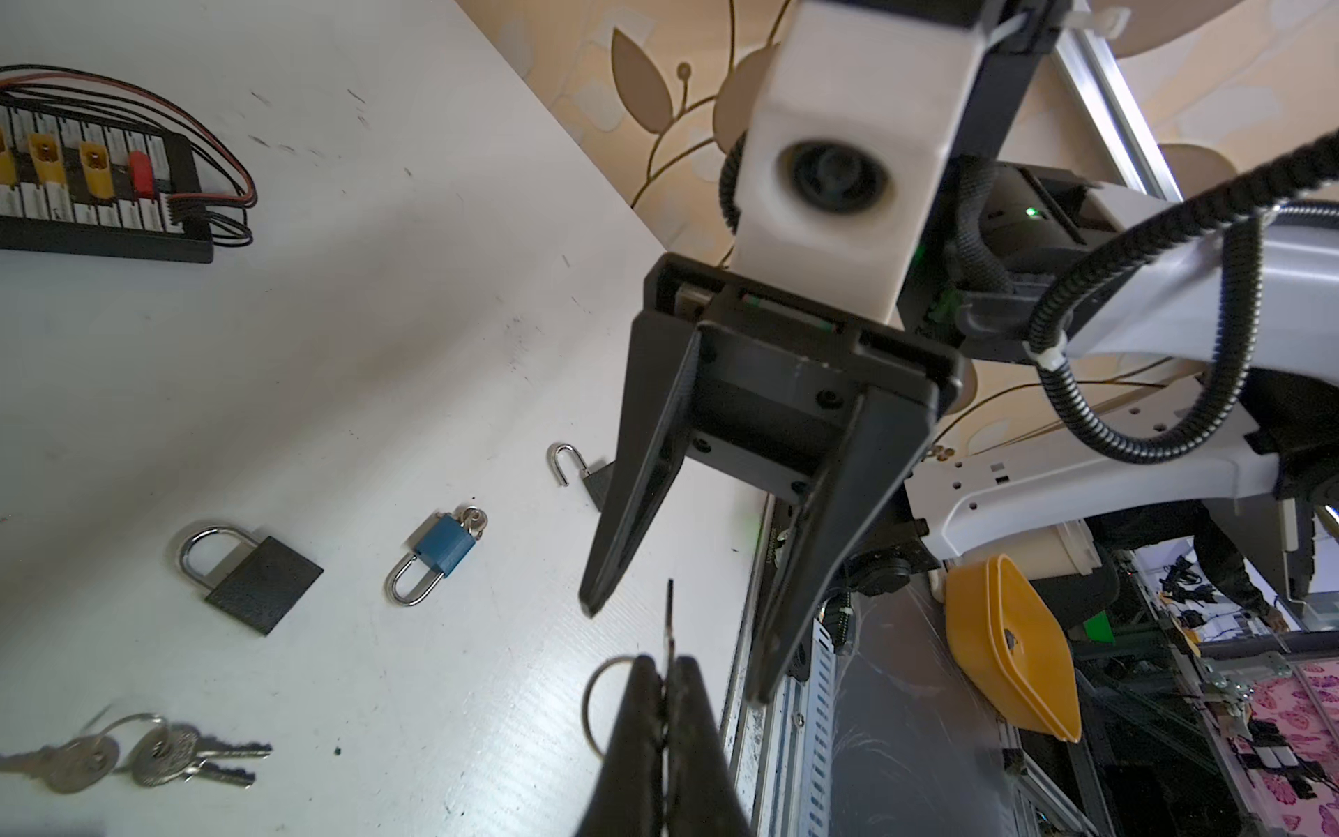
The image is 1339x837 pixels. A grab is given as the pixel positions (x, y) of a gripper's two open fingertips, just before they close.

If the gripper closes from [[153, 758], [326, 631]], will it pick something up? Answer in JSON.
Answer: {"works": false, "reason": "misses"}

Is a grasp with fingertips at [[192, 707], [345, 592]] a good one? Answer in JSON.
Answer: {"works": false, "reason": "slips"}

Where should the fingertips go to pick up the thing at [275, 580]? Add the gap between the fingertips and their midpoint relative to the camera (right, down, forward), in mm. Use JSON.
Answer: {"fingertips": [[212, 556], [318, 617]], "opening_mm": 50, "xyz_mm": [-186, 73, 216]}

